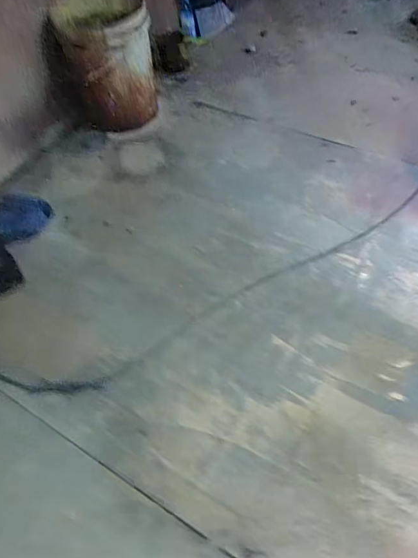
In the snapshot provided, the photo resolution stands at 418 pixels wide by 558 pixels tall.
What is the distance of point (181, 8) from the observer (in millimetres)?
1844

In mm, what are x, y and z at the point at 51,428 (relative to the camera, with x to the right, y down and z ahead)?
(-340, 323, 906)

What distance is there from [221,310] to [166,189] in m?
0.478

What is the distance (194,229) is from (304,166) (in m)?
0.463

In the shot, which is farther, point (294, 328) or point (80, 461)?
point (294, 328)

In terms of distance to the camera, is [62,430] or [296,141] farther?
[296,141]

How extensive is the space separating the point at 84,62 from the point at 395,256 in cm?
106.5

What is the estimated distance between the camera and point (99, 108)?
1.451 metres

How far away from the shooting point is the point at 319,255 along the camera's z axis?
3.760 ft

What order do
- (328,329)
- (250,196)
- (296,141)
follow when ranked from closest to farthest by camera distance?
(328,329)
(250,196)
(296,141)

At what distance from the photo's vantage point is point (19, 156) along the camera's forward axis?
137.3 centimetres

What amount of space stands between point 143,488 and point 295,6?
2008mm

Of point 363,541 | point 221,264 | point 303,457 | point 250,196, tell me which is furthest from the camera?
point 250,196

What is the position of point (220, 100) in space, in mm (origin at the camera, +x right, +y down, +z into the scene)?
(47, -708, 1669)

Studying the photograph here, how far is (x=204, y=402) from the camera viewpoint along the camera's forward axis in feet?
2.969

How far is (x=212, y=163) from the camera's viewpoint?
1448 millimetres

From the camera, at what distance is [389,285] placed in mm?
1067

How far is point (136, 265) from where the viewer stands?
1.160 m

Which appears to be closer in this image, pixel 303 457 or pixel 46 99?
pixel 303 457

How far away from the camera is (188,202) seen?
1.313 m

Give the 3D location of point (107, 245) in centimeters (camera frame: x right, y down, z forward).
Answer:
(-28.8, -9.6, 119.0)

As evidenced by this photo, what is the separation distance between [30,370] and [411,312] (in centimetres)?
92.9

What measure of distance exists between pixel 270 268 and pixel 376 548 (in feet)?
2.195
